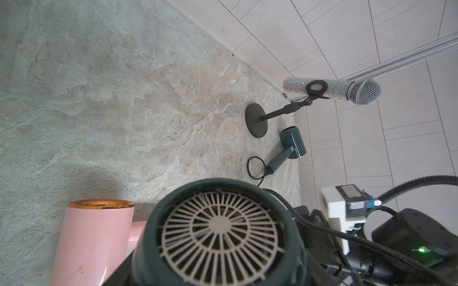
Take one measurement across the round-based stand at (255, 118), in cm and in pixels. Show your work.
Physical size ≈ 11.2 cm
Endpoints: (252, 103), (260, 137)
Apparent size = √((260 − 252)² + (137 − 103)²) = 35 px
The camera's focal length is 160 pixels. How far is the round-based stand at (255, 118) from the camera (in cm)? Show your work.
Depth = focal length × physical size ÷ apparent size = 160 × 11.2 ÷ 35 = 51.2 cm
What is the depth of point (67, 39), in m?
0.240
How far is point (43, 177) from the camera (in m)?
0.205
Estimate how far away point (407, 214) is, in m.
0.230
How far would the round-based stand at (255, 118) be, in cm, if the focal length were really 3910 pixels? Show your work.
Depth = focal length × physical size ÷ apparent size = 3910 × 11.2 ÷ 35 = 1251.2 cm
